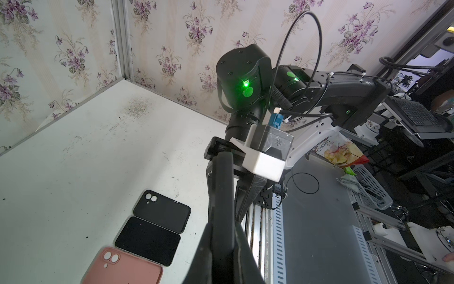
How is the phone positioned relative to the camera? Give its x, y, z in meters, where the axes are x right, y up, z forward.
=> -0.001, -0.027, 0.083
